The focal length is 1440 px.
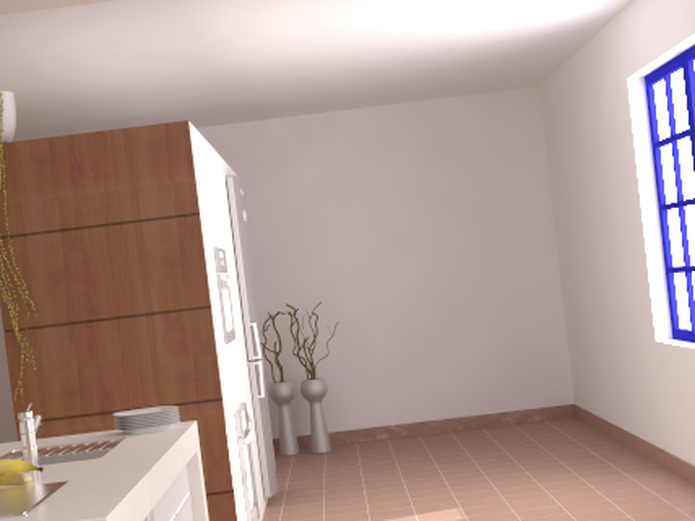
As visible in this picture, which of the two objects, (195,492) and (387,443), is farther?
(387,443)

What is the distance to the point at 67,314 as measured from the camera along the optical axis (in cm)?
614

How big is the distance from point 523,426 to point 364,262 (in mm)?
1705

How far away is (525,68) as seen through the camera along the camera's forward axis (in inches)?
385

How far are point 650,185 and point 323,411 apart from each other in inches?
150

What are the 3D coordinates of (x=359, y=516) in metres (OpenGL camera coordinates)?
(0.06, -1.34, -7.49)

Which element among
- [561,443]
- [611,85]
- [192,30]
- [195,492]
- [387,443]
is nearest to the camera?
[195,492]

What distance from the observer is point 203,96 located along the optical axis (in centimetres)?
918

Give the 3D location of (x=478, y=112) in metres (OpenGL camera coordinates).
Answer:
(0.98, 1.10, -10.90)

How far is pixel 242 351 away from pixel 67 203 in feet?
6.43

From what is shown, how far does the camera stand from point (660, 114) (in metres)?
7.91

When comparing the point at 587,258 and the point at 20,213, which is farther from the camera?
the point at 587,258

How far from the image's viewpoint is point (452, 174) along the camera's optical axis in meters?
10.9

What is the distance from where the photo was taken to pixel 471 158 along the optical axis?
10895mm

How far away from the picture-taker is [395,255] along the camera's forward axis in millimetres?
10885

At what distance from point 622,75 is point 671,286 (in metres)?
1.19

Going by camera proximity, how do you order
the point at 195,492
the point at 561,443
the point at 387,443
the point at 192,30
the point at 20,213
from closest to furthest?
the point at 195,492 → the point at 20,213 → the point at 192,30 → the point at 561,443 → the point at 387,443

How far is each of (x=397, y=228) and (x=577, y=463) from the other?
2951 millimetres

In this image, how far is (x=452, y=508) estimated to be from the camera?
7417mm

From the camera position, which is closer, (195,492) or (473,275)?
(195,492)

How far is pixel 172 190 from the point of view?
6151 millimetres

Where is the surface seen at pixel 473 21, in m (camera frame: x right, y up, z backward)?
(0.65, 1.24, -7.61)

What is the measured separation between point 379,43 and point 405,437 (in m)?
3.85
